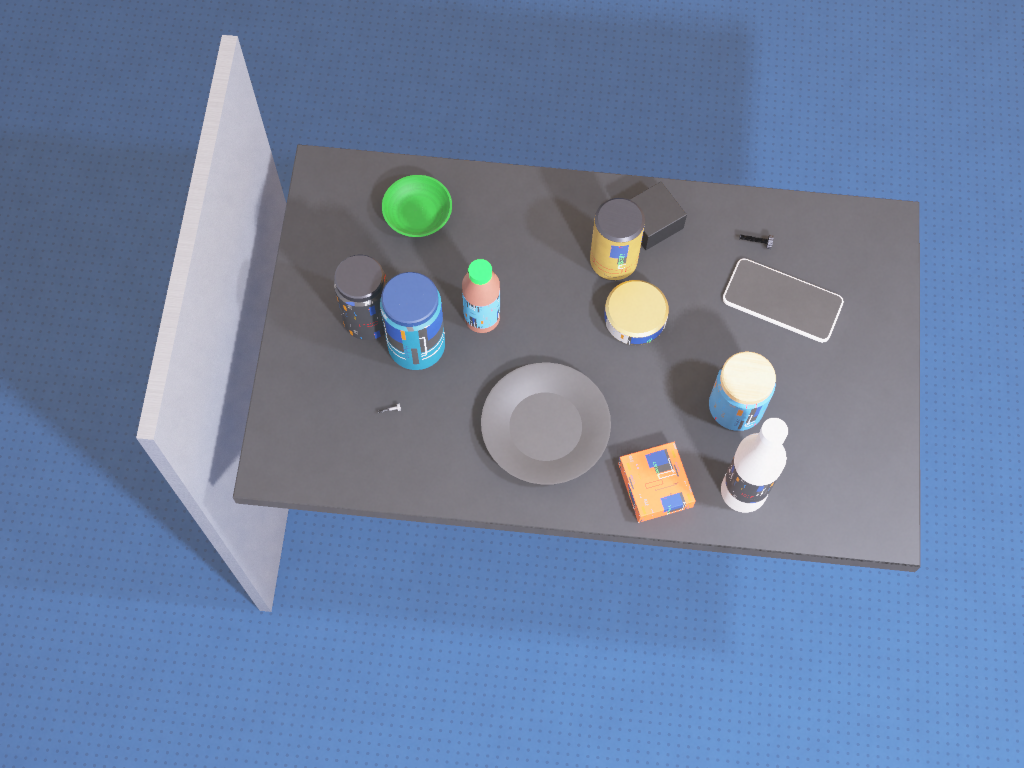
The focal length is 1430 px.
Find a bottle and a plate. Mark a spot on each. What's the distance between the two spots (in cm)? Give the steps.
Bottle: pixel (755, 467), depth ≈ 171.3 cm
Plate: pixel (545, 423), depth ≈ 189.4 cm
Gap across the image ≈ 25.2 cm
Depth gap = 189.4 − 171.3 = 18.1 cm
Total distance = √(gap across the image² + depth gap²) = √(25.2² + 18.1²) = 31.0 cm
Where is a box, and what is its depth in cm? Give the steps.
Location: (659, 214)
Edge pixels: (642, 192), (667, 236)
Span in the image = √((667 − 642)² + (236 − 192)²) = 51 px
True span ≈ 7.1 cm
Distance from the camera = focal length × true span / span in the image = 1430 × 7.1 / 51 = 199.1 cm
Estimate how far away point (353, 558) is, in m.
2.495
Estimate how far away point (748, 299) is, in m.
1.958
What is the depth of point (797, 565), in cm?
249.3
